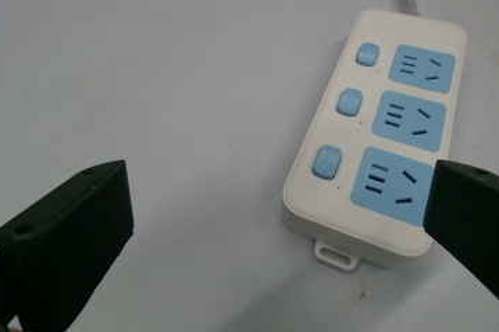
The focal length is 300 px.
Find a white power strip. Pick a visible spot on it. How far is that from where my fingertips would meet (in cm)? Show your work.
Where the fingertips would meet: pixel (281, 186), depth ≈ 11.4 cm
White power strip: pixel (356, 191), depth ≈ 14.5 cm
Forward = object depth - fingertip depth = 14.5 - 11.4 = 3.1 cm
Right of the fingertips ≈ 3.9 cm
Down from the fingertips ≈ 0.4 cm
Total distance = sqrt(forward^2 + right^2 + down^2) = sqrt(3.1^2 + 3.9^2 + 0.4^2) = 5.0 cm
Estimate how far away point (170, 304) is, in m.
0.154
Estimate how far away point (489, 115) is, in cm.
19.7
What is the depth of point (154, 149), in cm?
20.2
